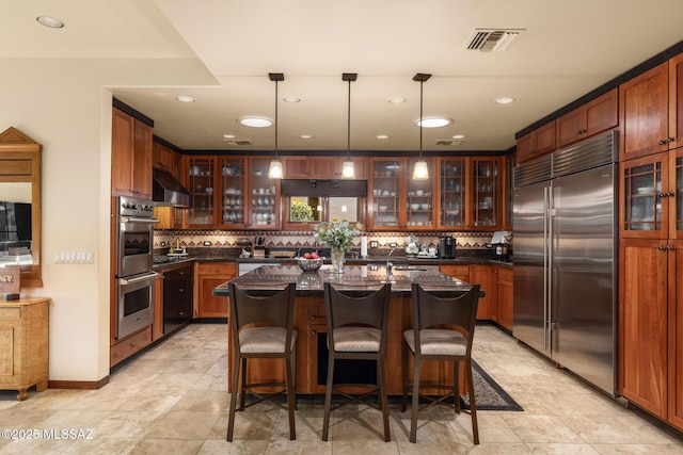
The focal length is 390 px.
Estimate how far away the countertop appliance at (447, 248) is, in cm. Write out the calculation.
Edges: (446, 235), (446, 258)
Actual size ≈ 35.5 cm
Apparent size = 258 - 235 = 23 px
Distance from the camera = focal length * actual size / apparent size = 390 * 35.5 / 23 = 602.0 cm
